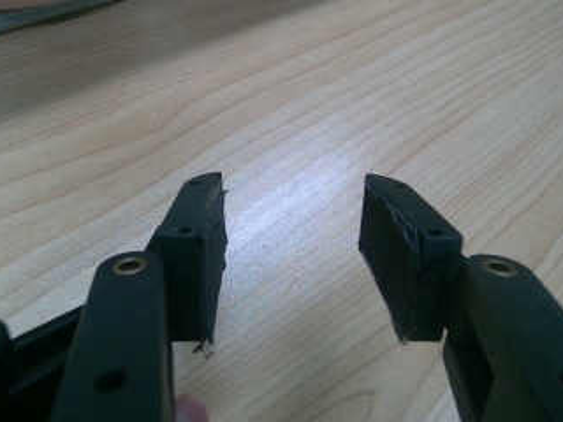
Depth-wise, point column 317, row 363 exceeds point column 384, row 197 by 2.8 centimetres.
The picture puts point column 532, row 299 at a depth of 6.5 centimetres.
Between point column 417, row 320 and point column 243, row 58, the nearer to the camera turns out to be point column 417, row 320.
